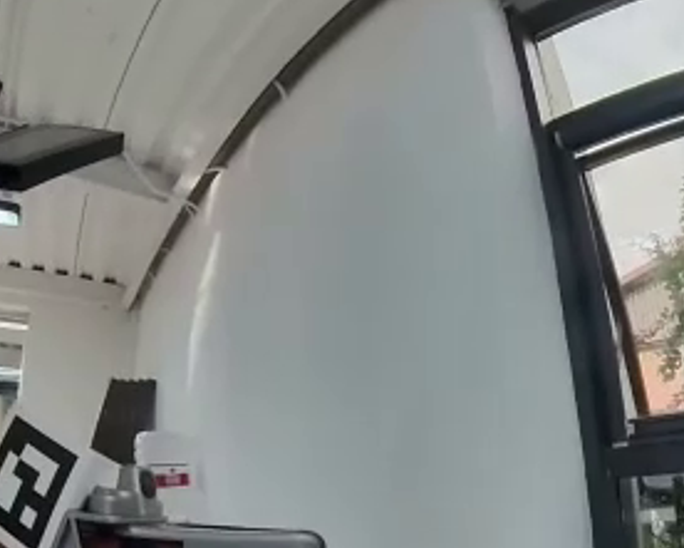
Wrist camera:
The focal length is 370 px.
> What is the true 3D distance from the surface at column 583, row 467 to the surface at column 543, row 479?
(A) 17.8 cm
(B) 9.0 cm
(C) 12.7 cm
A
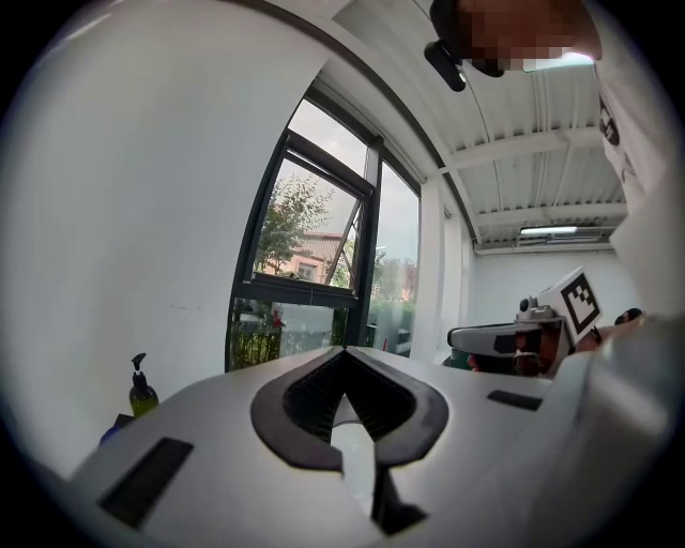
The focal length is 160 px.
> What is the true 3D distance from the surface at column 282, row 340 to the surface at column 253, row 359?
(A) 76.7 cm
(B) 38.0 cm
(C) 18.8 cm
C
